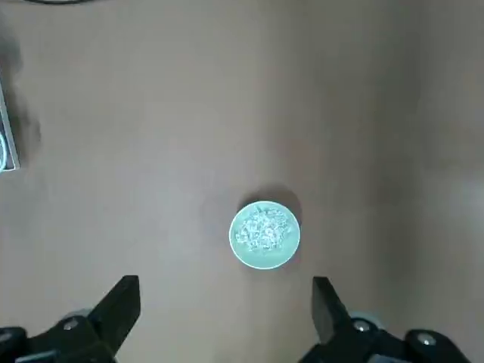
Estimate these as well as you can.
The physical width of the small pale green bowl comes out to 13.6 cm.
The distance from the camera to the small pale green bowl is 58.9 cm.
